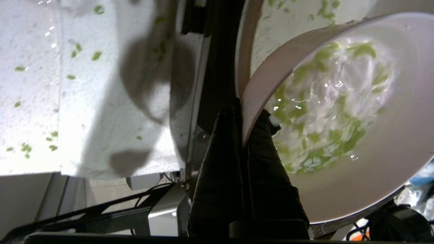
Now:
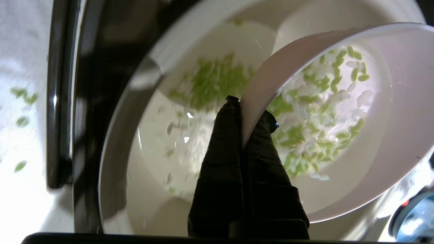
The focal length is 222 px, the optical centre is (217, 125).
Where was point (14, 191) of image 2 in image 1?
[90, 82]
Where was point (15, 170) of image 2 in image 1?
[91, 62]
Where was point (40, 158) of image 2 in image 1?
[110, 52]
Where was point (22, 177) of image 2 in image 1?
[96, 68]
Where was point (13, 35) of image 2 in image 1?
out of view
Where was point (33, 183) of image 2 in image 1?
[104, 76]
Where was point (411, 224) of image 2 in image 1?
[430, 168]
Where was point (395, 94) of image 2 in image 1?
out of view
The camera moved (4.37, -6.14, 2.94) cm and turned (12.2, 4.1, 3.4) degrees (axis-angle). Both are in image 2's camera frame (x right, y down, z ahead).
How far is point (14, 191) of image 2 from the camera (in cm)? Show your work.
In image 1: (90, 82)
Lens distortion: small
Corrected for the turn = (90, 82) rotated by (-12.2, -4.1, -3.4) degrees = (69, 137)
Shift in x = 69 - 14 = 55 px
Pixels from centre = 69 - 217 = -148 px
Depth = (focal length · move right - pixels from centre · move ahead) / shift = (222 · 4.37 - (-148) · 2.94) / 55 = (970.14 - (-435.12)) / 55 = 1405.26 / 55 = 25.6 cm
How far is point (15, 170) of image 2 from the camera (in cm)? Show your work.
In image 1: (91, 62)
Lens distortion: small
Corrected for the turn = (91, 62) rotated by (-12.2, -4.1, -3.4) degrees = (72, 117)
Shift in x = 72 - 15 = 57 px
Pixels from centre = 72 - 217 = -145 px
Depth = (focal length · move right - pixels from centre · move ahead) / shift = (222 · 4.37 - (-145) · 2.94) / 57 = (970.14 - (-426.3)) / 57 = 1396.44 / 57 = 24.5 cm
